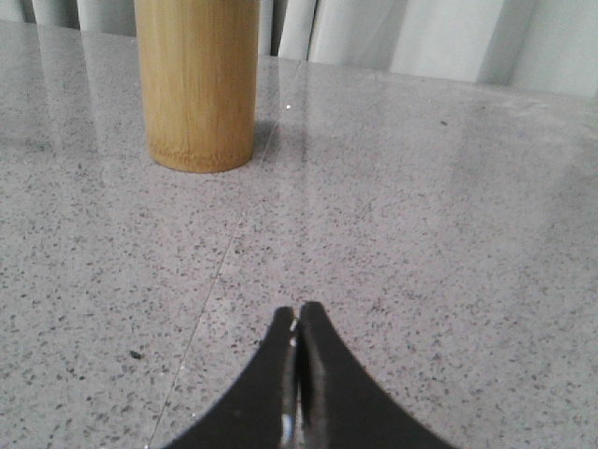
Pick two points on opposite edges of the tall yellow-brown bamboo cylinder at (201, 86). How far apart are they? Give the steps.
Real span: about 8.0 cm
Edges: (141, 86), (258, 86)
Span in pixels = 258 - 141 = 117 px
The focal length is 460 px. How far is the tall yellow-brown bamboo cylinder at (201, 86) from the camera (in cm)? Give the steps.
Depth = focal length * real span / span in pixels = 460 * 8.0 / 117 = 31.5 cm
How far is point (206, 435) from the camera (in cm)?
6.4
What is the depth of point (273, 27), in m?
0.638
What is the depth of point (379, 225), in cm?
29.2
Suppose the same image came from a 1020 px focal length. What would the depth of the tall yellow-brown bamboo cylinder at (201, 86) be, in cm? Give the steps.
Depth = focal length * real span / span in pixels = 1020 * 8.0 / 117 = 69.7 cm
